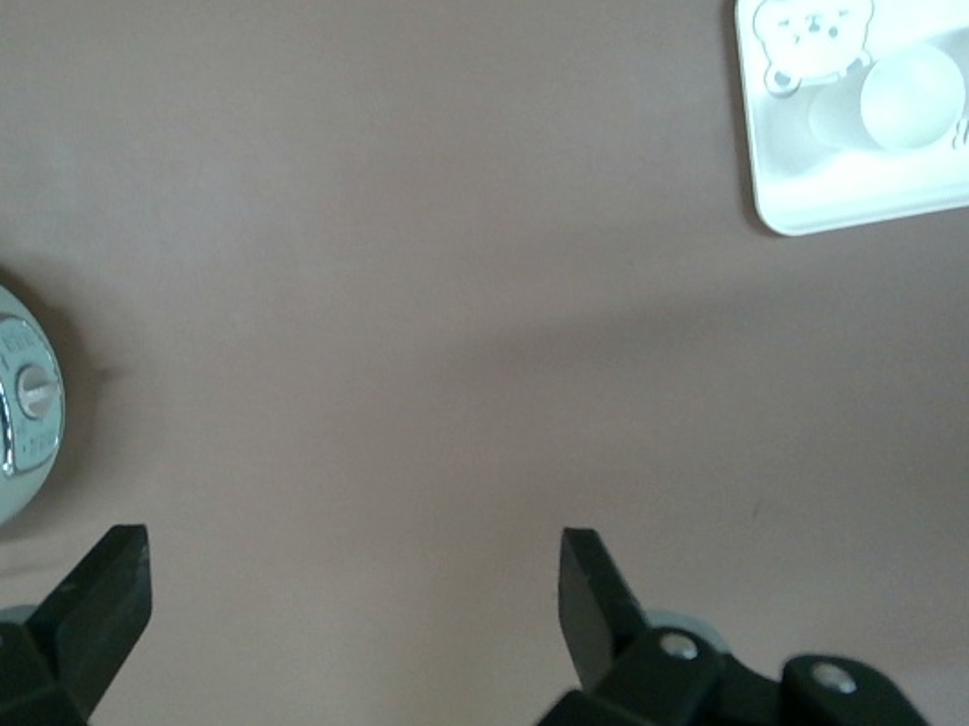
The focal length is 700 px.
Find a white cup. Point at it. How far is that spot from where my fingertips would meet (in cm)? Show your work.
Where the fingertips would meet: at (354, 565), depth ≈ 16.4 cm
White cup: at (903, 103), depth ≈ 52.6 cm
Ahead = object depth − fingertip depth = 52.6 − 16.4 = 36.2 cm
Right of the fingertips ≈ 39.4 cm
Down from the fingertips ≈ -21.3 cm
Straight-line distance = √(ahead² + right² + down²) = √(36.2² + 39.4² + (-21.3)²) = 57.6 cm
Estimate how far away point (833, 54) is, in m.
0.58
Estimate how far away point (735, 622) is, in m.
0.64
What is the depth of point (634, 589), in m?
0.64
